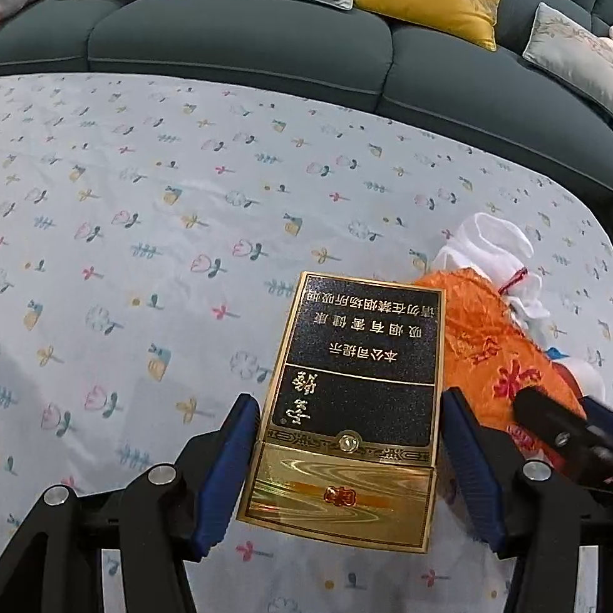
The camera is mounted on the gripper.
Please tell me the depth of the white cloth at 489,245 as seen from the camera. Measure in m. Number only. 0.277
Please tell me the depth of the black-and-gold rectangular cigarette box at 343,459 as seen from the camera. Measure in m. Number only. 0.104
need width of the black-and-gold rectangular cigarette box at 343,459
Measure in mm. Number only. 53
